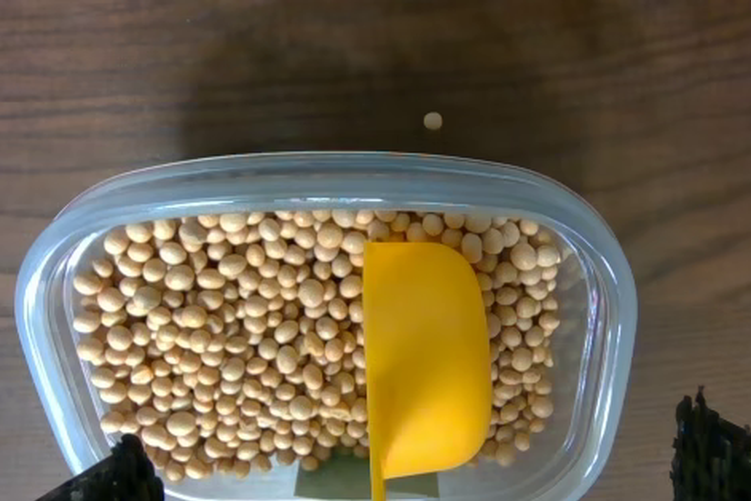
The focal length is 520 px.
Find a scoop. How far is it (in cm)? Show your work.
Position in the image: (424, 318)
Opposite edges: (369, 409), (490, 403)
Apparent size = sqrt((490 - 369)^2 + (409 - 403)^2) = 121 px
Actual size ≈ 3.1 cm
Distance = focal length * actual size / apparent size = 520 * 3.1 / 121 = 13.3 cm
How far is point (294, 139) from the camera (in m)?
0.184
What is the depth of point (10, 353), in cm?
22.0
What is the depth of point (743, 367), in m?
0.230
